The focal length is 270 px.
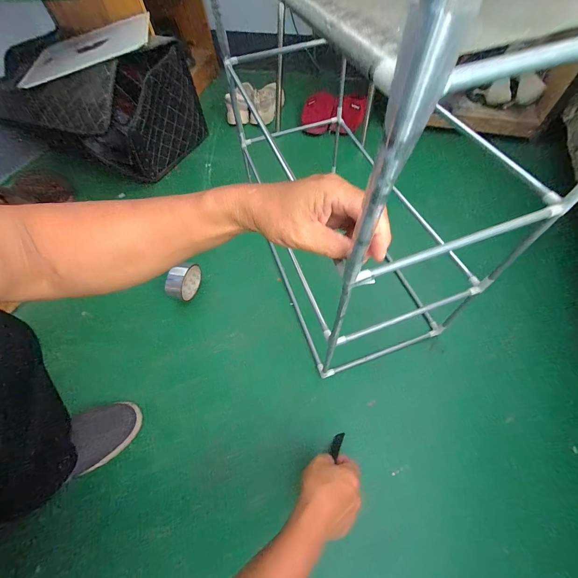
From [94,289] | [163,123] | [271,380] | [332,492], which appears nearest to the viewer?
[94,289]

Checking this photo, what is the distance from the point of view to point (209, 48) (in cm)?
124.3

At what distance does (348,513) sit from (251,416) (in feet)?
0.787

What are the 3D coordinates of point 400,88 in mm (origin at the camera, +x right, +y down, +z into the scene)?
(56, -100, 137)

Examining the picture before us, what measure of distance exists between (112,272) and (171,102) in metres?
0.830

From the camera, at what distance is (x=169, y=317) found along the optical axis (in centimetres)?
69.4

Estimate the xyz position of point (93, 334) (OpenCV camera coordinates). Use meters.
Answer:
(-0.464, 0.109, 0.651)

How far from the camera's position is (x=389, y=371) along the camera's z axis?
2.580 feet

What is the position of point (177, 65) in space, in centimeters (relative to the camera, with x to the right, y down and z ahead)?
(-33.4, -67.1, 82.4)

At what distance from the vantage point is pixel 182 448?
521 millimetres

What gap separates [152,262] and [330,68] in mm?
1279

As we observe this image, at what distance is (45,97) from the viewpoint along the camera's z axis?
0.746 m

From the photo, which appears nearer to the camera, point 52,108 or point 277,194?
point 277,194

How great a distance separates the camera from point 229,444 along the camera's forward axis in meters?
0.519

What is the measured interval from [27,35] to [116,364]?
124.7 cm

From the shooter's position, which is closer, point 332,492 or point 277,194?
point 277,194

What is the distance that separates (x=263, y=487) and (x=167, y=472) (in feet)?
0.595

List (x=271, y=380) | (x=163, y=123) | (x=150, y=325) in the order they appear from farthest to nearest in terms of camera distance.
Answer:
(x=163, y=123) → (x=150, y=325) → (x=271, y=380)

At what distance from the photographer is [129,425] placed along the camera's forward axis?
53.5 centimetres

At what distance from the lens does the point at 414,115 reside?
14.0 cm

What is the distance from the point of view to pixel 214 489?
0.494 metres

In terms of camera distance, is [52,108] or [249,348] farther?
[52,108]

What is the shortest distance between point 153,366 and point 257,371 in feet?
0.788
